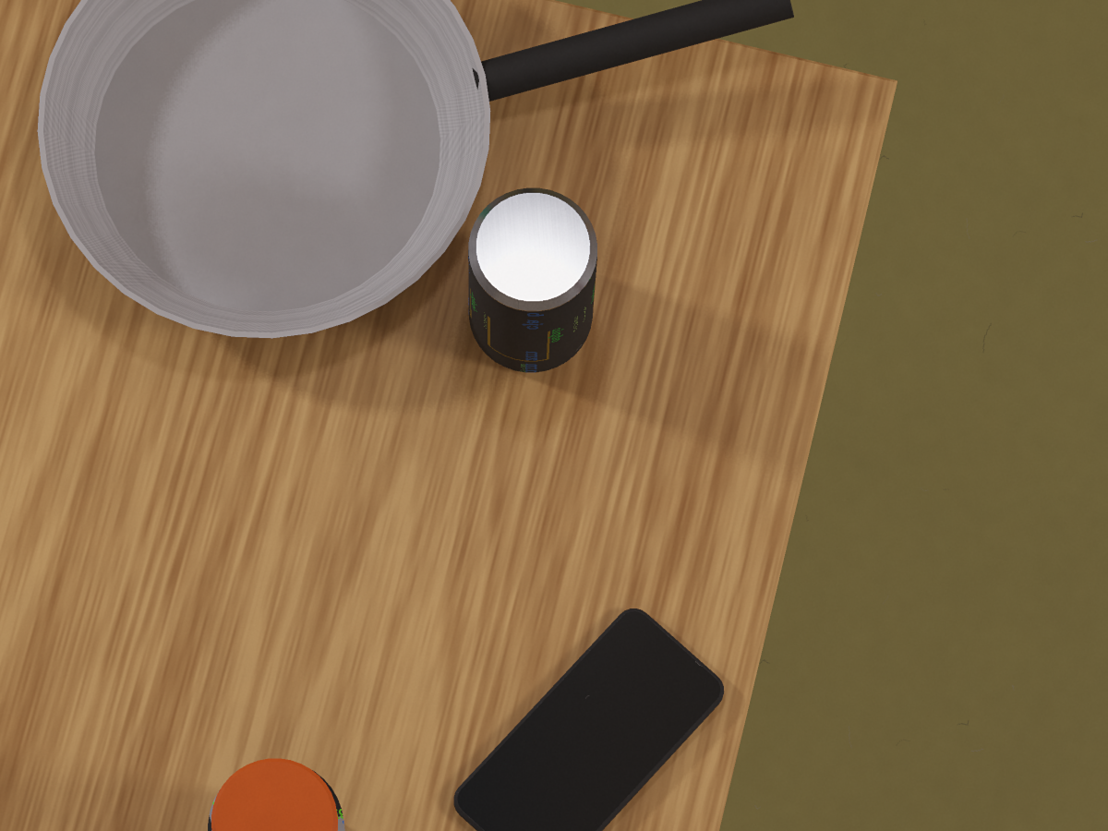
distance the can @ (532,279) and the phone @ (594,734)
0.24 m

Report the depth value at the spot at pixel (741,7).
2.49 m

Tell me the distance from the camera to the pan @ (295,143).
2.54 m

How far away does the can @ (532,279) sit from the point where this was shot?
2.39 m

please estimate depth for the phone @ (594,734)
2.45 m

